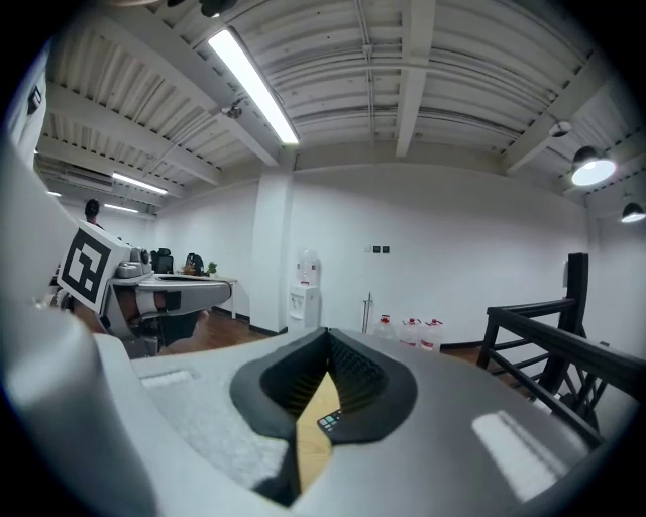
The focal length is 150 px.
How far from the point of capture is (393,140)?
169.0 cm

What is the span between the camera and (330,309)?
1.907m

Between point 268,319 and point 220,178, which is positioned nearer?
point 268,319

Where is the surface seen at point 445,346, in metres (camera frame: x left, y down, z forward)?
(-1.565, 1.176, 1.524)

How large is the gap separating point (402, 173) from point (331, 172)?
94.8 cm

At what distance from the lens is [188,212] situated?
113.01 inches

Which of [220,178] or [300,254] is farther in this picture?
[220,178]

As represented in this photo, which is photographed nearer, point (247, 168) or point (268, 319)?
point (268, 319)

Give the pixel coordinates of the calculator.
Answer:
(328, 421)

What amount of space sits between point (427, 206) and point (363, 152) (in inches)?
42.92

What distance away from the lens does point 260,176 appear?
2.077 m

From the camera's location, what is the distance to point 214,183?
249.8 centimetres

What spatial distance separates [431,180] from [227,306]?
3.747 metres

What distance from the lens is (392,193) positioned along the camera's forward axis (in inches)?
69.42

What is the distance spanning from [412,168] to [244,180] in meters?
2.671

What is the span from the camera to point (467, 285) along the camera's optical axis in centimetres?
147.6

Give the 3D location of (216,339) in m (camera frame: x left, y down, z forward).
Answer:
(1.442, 1.089, 1.612)

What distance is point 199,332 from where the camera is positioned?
1662mm
